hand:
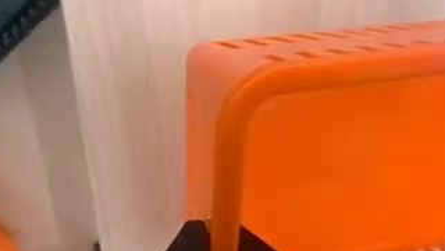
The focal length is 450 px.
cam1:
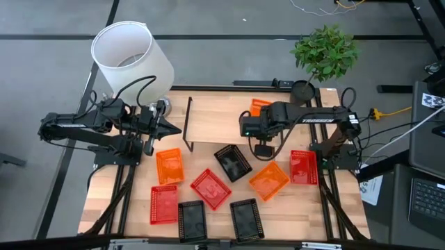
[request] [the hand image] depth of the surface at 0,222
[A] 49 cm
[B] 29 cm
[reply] B
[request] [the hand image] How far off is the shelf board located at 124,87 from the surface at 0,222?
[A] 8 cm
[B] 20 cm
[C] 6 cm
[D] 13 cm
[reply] B
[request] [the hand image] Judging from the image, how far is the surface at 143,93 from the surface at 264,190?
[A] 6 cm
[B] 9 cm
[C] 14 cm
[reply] A
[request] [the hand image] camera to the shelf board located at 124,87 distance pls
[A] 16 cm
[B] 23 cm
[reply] A
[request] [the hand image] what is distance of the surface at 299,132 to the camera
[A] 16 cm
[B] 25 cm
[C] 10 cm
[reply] A
